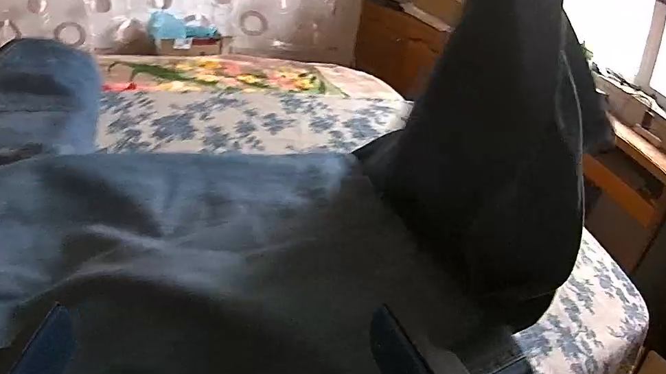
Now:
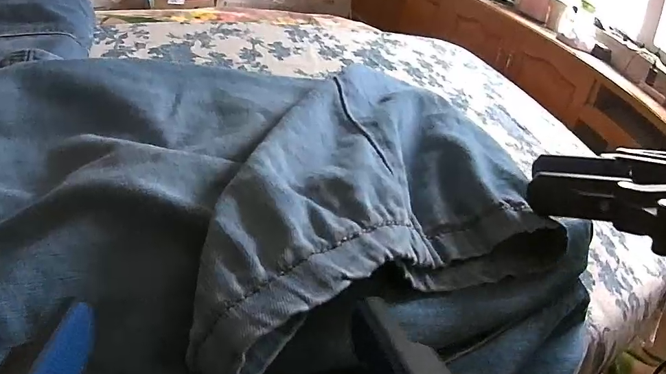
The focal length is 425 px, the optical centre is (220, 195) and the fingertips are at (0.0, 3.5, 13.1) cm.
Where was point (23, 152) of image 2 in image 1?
[41, 240]
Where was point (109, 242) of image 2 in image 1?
[114, 323]
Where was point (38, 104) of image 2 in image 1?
[52, 196]
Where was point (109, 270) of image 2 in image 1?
[115, 345]
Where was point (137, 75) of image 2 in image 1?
[138, 168]
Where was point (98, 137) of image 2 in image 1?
[104, 230]
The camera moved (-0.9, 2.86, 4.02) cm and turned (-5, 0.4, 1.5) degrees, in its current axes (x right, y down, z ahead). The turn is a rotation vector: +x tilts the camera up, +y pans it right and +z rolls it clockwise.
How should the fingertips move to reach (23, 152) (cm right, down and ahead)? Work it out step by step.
In image 1: (41, 240)
Lens distortion: too large to triangulate
Estimated depth ≈ 18.9 cm
Right of the camera ≈ -9.6 cm
Down from the camera ≈ -2.1 cm
Offset = (right, down, depth) - fingertips = (-9.6, -2.1, 18.9) - (0.0, 3.5, 13.1) = (-9.6, -5.6, 5.8) cm
Between the fingers? no
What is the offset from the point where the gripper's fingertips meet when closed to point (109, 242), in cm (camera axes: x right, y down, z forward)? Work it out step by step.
In image 1: (114, 323)
Lens distortion: too large to triangulate
Estimated depth ≈ 15.7 cm
Right of the camera = (x - centre x) · depth / focal length = (109 - 220) · 15.7 / 425 = -4.1 cm
Down from the camera = (y - centre y) · depth / focal length = (242 - 195) · 15.7 / 425 = 1.7 cm
Offset = (right, down, depth) - fingertips = (-4.1, 1.7, 15.7) - (0.0, 3.5, 13.1) = (-4.1, -1.8, 2.6) cm
Between the fingers? no
